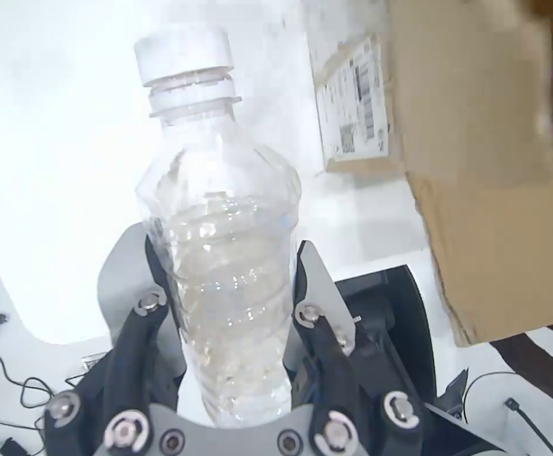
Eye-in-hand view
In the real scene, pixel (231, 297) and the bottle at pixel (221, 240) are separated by 2 centimetres, point to point.
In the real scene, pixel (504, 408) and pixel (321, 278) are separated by 193 centimetres, point to point.
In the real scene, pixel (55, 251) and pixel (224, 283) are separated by 34 centimetres, point to point.
